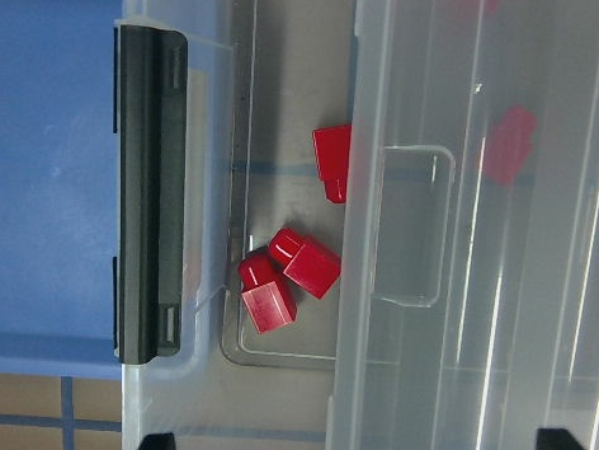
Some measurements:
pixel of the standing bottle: Standing bottle not found
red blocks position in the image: 265,306
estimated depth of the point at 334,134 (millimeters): 426
